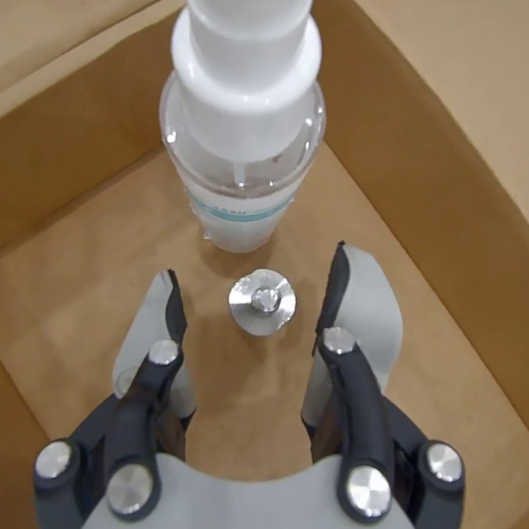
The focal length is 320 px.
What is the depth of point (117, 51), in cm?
10.8
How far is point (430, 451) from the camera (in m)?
0.068
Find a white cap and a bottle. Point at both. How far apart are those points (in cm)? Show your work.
White cap: at (246, 43), depth ~ 4.5 cm
Bottle: at (243, 104), depth ~ 5.4 cm
Difference across the image ~ 0.5 cm
Depth difference = 5.4 - 4.5 = 0.9 cm
Straight-line distance = sqrt(difference across the image**2 + depth difference**2) = sqrt(0.5**2 + 0.9**2) = 1.0 cm
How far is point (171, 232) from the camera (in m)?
0.166
